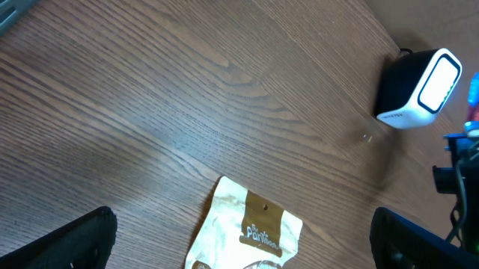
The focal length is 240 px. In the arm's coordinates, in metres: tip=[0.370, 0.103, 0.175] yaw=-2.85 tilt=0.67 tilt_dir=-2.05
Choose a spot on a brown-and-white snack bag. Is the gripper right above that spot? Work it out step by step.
Brown-and-white snack bag: pixel (248, 235)
Where the gripper would land: (155, 166)
Offset right in the image ≈ 0.109 m
Offset up in the image ≈ -0.089 m
Image right, in the arm's axes = (cos(yaw), sin(yaw)) = (cos(-2.85), sin(-2.85)) = (-0.958, -0.287)
Image up, in the arm's axes = (-sin(yaw), cos(yaw)) = (0.287, -0.958)
Move = offset right × image right + offset up × image up = 0.109 × (-0.958, -0.287) + (-0.089) × (0.287, -0.958) = (-0.130, 0.054) m
Goal = tip + move = (0.370, 0.103) + (-0.130, 0.054) = (0.240, 0.157) m
Length of the move = √((-0.130)² + 0.054²) = 0.141 m
Lined up (within 0.02 m)? 0.141 ≥ 0.02, so no
